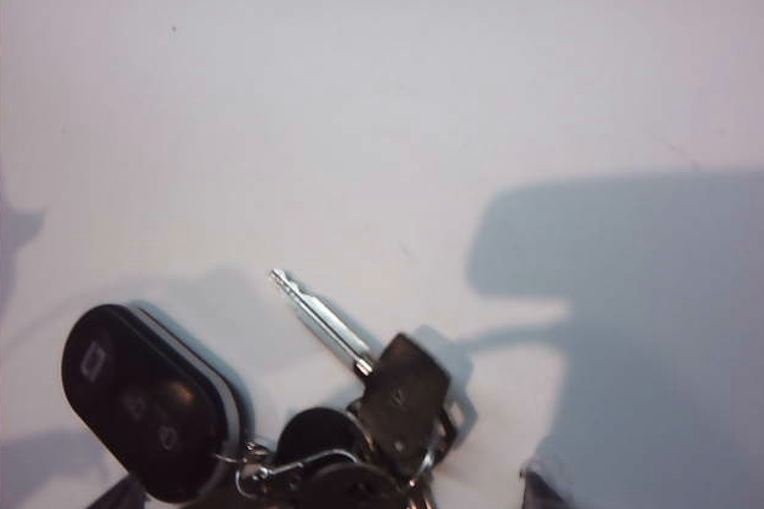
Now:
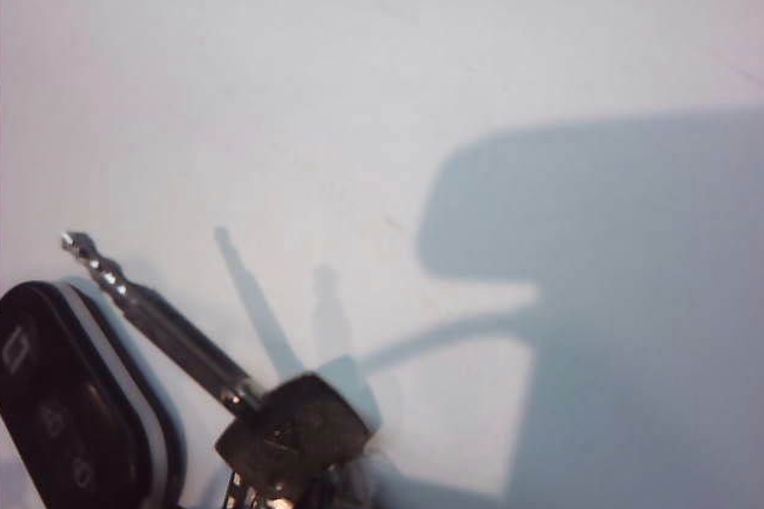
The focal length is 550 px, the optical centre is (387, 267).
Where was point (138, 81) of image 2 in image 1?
[196, 138]
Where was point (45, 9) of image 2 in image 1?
[112, 75]
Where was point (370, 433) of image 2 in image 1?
moved
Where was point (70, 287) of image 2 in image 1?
[138, 308]
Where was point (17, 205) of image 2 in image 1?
[87, 239]
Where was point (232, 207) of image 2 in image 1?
[276, 241]
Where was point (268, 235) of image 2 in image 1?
[307, 263]
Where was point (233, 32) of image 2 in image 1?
[277, 100]
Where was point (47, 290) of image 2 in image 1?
[120, 309]
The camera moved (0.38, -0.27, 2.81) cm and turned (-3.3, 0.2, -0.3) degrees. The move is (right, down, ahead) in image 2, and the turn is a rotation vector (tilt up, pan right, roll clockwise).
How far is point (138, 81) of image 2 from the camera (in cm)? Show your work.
Same point in image 1: (196, 138)
Lens distortion: small
Without the rotation = (196, 138) rotated by (3.3, -0.2, 0.3) degrees = (192, 103)
Disparity in x = 192 - 138 = 54 px
Pixels from centre = 192 - 387 = -195 px
Depth = (focal length · move right - pixels from centre · move ahead) / disparity = (550 · 0.38 - (-195) · 2.81) / 54 = (209 - (-547.95)) / 54 = 756.95 / 54 = 14.0 cm
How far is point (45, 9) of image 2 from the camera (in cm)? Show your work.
Same point in image 1: (112, 75)
Lens distortion: small
Without the rotation = (112, 75) rotated by (3.3, -0.2, 0.3) degrees = (105, 37)
Disparity in x = 105 - 45 = 60 px
Pixels from centre = 105 - 387 = -282 px
Depth = (focal length · move right - pixels from centre · move ahead) / disparity = (550 · 0.38 - (-282) · 2.81) / 60 = (209 - (-792.42)) / 60 = 1001.42 / 60 = 16.7 cm
